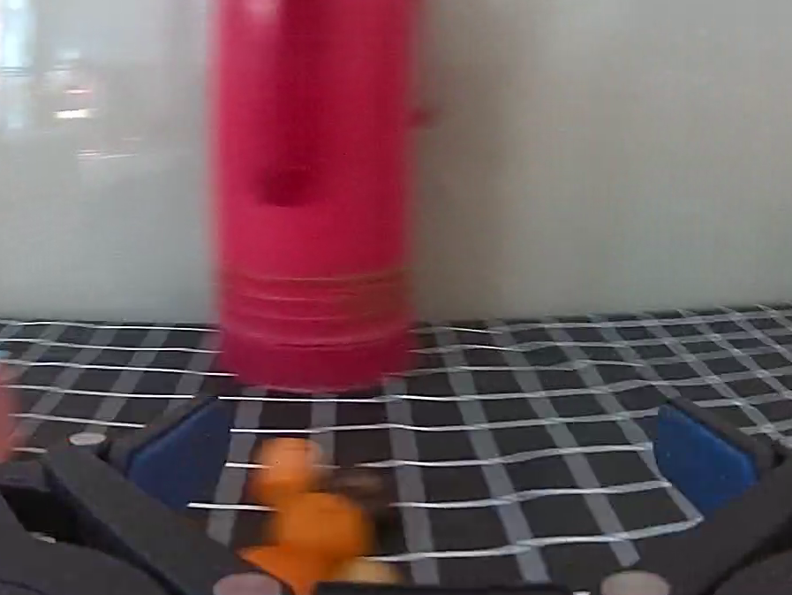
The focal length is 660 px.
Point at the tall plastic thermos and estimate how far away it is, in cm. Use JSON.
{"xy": [319, 124], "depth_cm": 37.6}
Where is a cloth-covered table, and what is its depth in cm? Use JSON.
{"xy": [637, 442], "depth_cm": 36.0}
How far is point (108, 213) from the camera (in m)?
0.51
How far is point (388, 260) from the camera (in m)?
0.43
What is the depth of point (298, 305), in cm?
40.3
